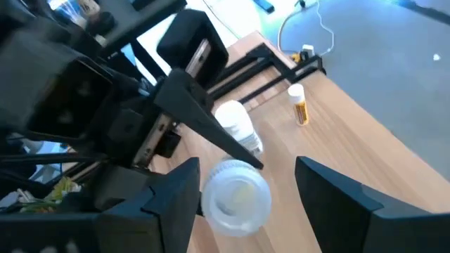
Expressed in the hand's own frame, the displacement to the white-capped bottle located at (x=233, y=195) is 0.009 m left, 0.010 m down and 0.009 m back.
